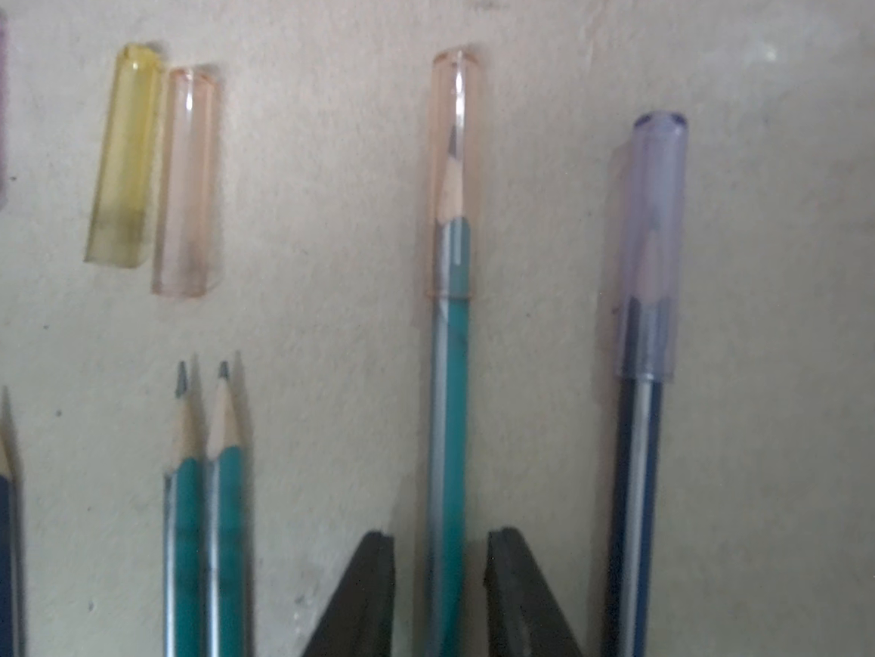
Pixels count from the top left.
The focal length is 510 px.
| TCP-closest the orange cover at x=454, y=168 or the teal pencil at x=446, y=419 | The teal pencil. |
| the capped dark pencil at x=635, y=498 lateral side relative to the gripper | Right. |
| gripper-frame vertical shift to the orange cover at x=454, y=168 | 0.059 meters up. |
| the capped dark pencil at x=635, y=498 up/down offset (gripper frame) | 0.011 meters up. |
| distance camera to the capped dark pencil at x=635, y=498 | 0.096 meters. |
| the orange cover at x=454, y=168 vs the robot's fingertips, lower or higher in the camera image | Higher. |
